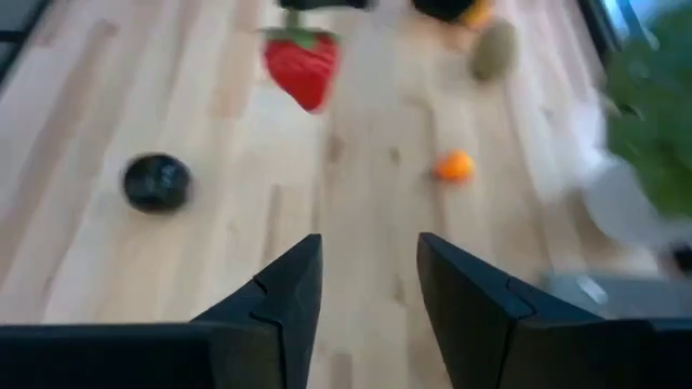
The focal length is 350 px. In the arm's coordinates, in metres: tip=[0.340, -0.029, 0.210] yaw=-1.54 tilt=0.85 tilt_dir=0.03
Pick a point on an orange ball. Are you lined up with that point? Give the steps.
Orange ball: at (455, 168)
Where the gripper would land if lowered straight down: (355, 334)
Offset right in the picture: about 0.101 m
Offset up in the picture: about 0.155 m
Picture right, in the arm's axes = (cos(yaw), sin(yaw)) = (cos(-1.54), sin(-1.54)) = (0.031, -1.000)
Picture up, in the arm's axes = (-sin(yaw), cos(yaw)) = (1.000, 0.031)
Move = offset right * picture right + offset up * picture up = 0.101 * (0.031, -1.000) + 0.155 * (1.000, 0.031) = (0.158, -0.096) m
Goal = tip + move = (0.340, -0.029) + (0.158, -0.096) = (0.498, -0.125) m
Distance to move = sqrt(0.158^2 + (-0.096)^2) = 0.185 m
Lined up (within 0.02 m)? 0.185 >= 0.02, so no
